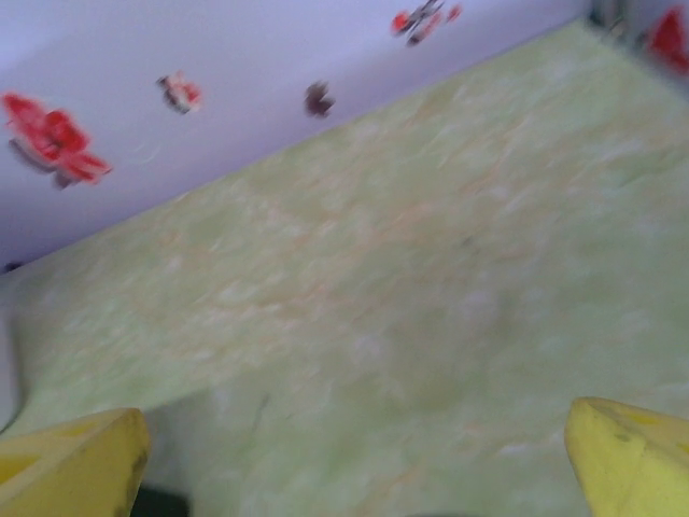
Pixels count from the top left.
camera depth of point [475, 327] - 26.9 centimetres.
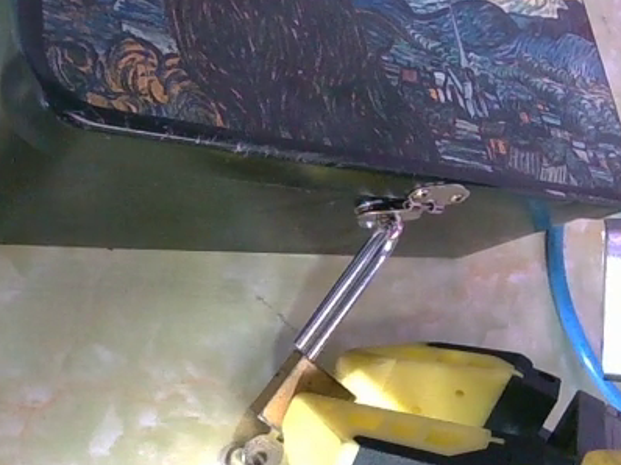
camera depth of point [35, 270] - 18.0 centimetres.
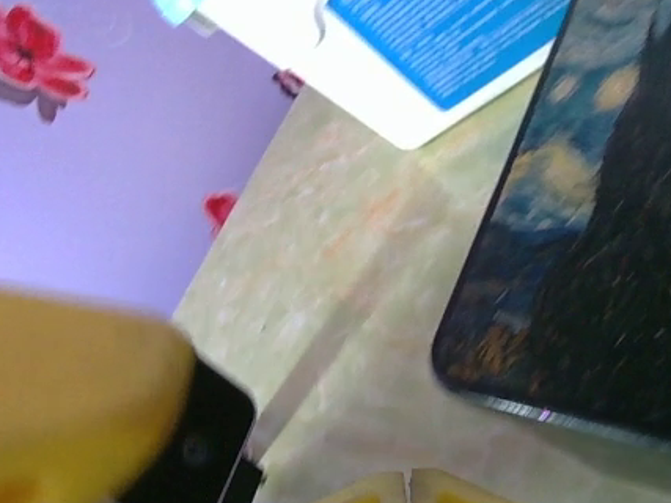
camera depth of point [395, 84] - 36.3 centimetres.
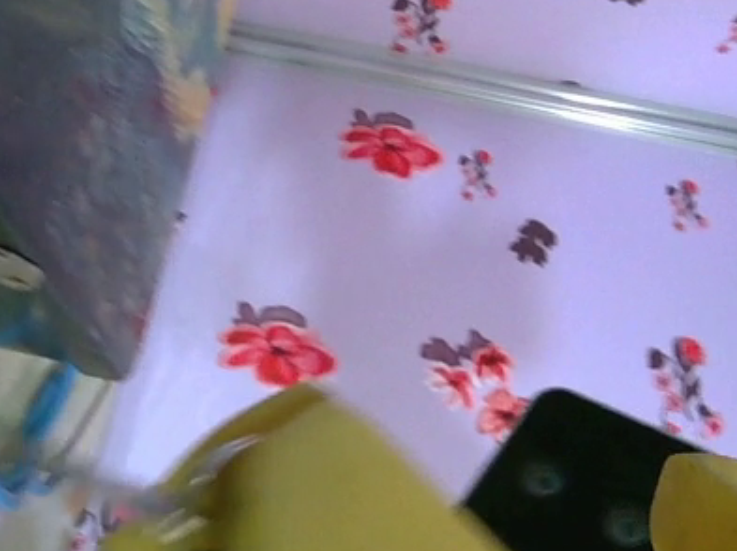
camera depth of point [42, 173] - 12.4 centimetres.
